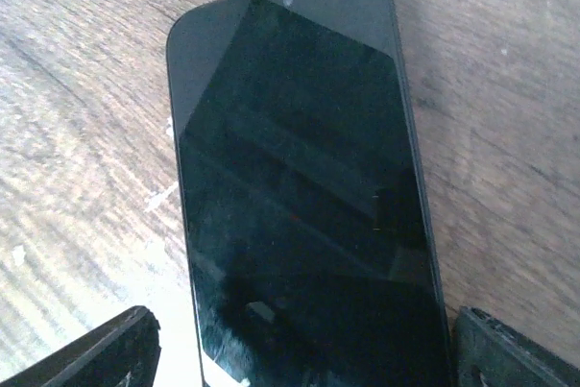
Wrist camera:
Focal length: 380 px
Measured sideways from the fingers, the position of the phone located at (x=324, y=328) is five millimetres to the right.
